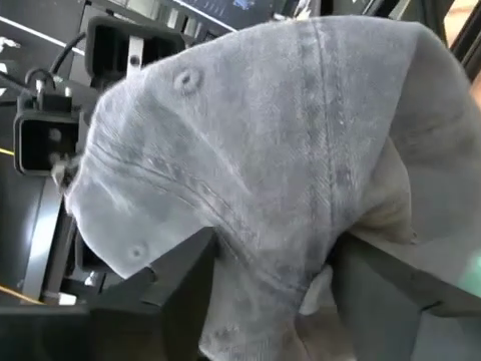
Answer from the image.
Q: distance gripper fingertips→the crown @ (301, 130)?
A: Approximately 39 mm
